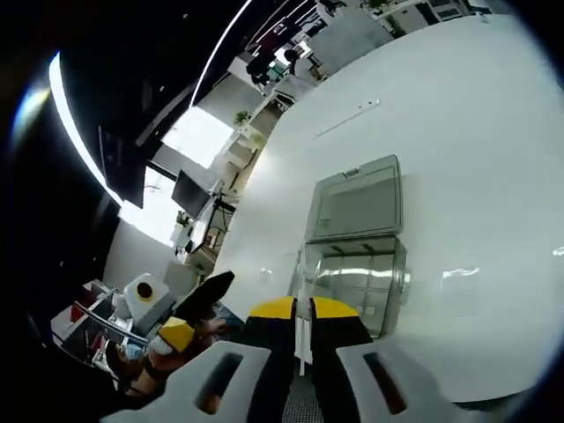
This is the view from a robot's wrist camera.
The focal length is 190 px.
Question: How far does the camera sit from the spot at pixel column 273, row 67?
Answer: Roughly 315.7 centimetres.

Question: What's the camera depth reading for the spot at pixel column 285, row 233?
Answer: Roughly 44.5 centimetres.

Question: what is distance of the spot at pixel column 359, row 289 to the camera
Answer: Roughly 23.2 centimetres.

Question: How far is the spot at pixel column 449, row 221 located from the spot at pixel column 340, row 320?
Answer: Roughly 19.5 centimetres.

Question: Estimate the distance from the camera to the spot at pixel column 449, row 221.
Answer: Roughly 17.2 centimetres.

